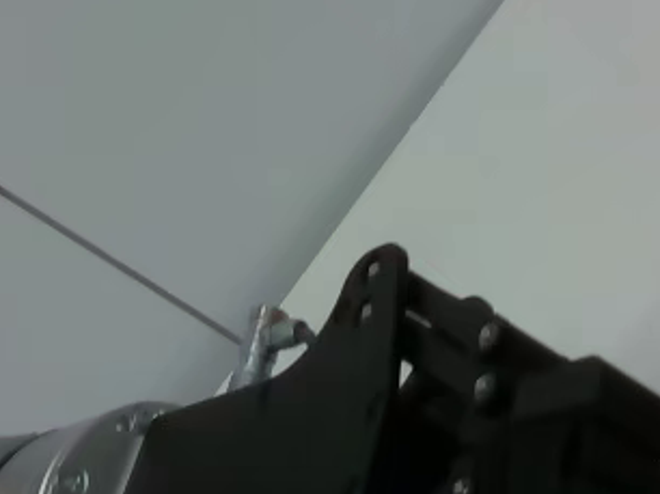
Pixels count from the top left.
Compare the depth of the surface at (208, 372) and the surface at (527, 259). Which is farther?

The surface at (208, 372).

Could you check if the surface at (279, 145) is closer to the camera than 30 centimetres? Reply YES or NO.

NO.

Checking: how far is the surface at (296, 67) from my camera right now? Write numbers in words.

Seventy-one centimetres.

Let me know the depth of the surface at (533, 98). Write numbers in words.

Sixty-six centimetres.

